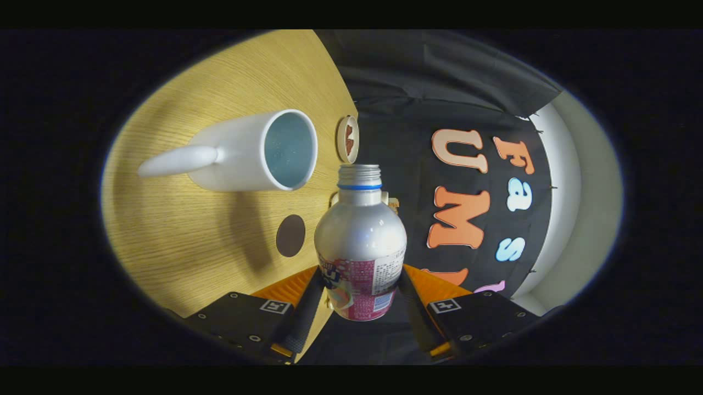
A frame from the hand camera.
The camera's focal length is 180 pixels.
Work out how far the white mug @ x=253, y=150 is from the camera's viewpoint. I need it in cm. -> about 9.2 centimeters
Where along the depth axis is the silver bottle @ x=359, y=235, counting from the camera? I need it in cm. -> about 10.4 centimeters
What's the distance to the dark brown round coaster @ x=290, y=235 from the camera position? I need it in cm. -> about 32.2 centimeters
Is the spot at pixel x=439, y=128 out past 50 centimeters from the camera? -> yes
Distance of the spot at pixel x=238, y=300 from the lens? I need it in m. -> about 0.064 meters
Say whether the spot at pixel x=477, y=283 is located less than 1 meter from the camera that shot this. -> yes
